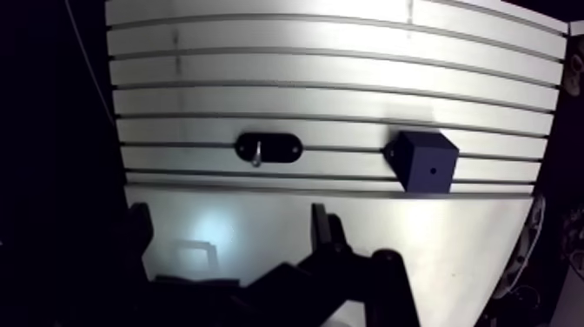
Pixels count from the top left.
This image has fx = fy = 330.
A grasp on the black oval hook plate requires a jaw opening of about 4 centimeters.
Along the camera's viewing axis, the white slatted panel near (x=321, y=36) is 45 centimeters out.
